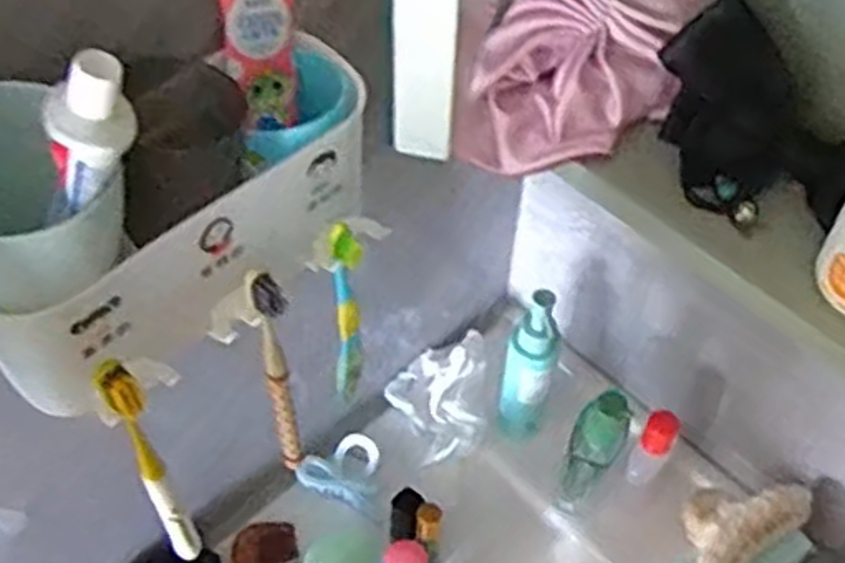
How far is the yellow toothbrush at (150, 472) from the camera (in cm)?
47.9
